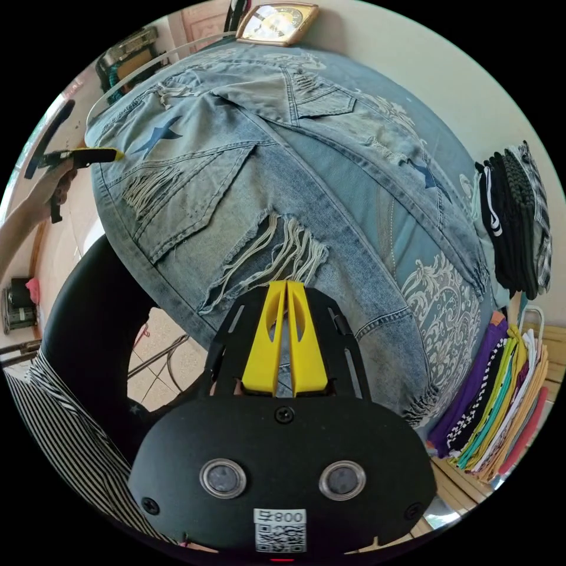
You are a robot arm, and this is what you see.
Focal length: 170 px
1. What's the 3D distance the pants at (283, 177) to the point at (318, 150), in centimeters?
9.2cm
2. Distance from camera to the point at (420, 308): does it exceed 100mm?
Yes
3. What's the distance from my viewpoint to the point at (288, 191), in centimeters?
21.0cm
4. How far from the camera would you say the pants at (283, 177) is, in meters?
0.209m
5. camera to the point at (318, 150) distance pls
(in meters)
0.220m
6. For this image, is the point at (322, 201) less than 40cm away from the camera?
Yes
